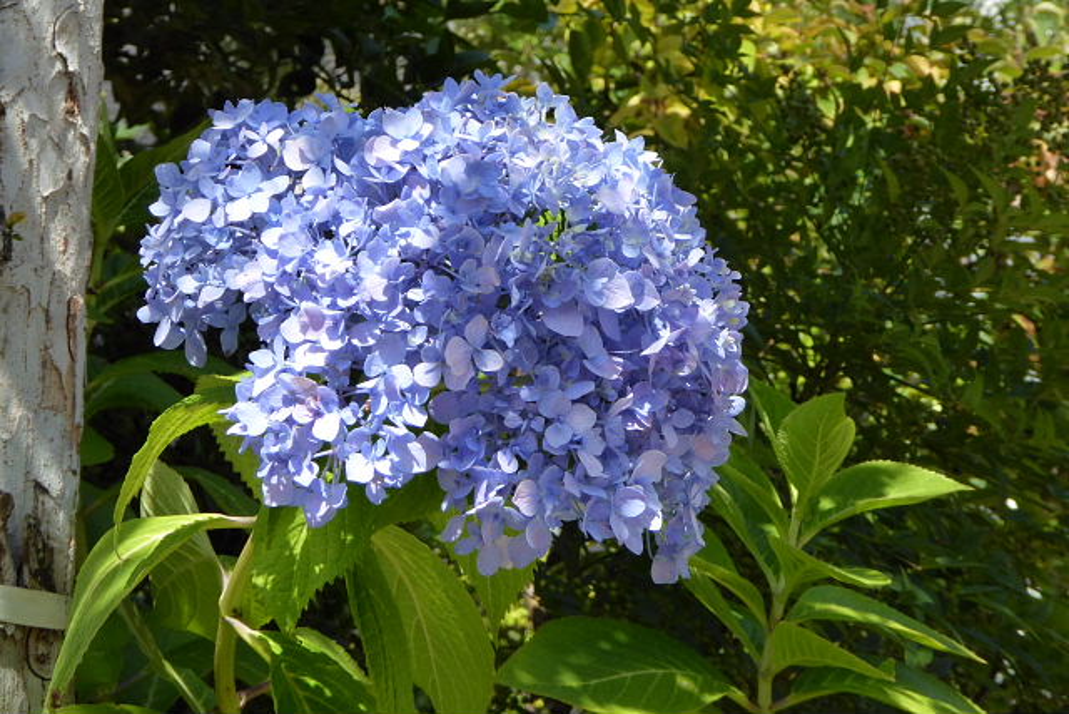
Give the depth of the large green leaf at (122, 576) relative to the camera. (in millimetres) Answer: 780 millimetres
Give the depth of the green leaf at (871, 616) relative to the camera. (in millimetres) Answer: 880 millimetres
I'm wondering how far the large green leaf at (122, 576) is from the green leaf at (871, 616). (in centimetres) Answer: 30.2 centimetres
